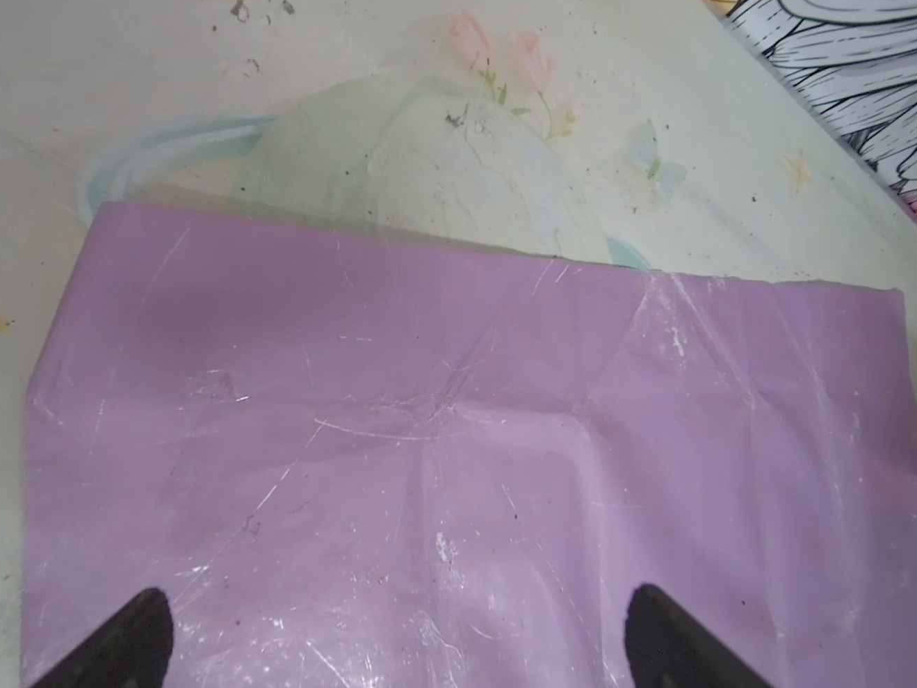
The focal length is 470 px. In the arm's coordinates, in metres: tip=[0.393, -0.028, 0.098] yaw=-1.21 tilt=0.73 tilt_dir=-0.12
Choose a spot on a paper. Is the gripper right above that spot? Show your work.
Paper: pixel (398, 450)
Going straight down, the gripper lands at: (307, 538)
Error right in the image ≈ 0.035 m
Error up in the image ≈ 0.028 m
Image right, in the arm's axes = (cos(yaw), sin(yaw)) = (cos(-1.21), sin(-1.21)) = (0.353, -0.936)
Image up, in the arm's axes = (-sin(yaw), cos(yaw)) = (0.936, 0.353)
Move = error right × image right + error up × image up = 0.035 × (0.353, -0.936) + 0.028 × (0.936, 0.353) = (0.039, -0.023) m
New position = tip + move = (0.393, -0.028) + (0.039, -0.023) = (0.432, -0.051) m
Length of the move = √(0.039² + (-0.023)²) = 0.045 m
Lined up (within 0.02 m)? 0.045 ≥ 0.02, so no
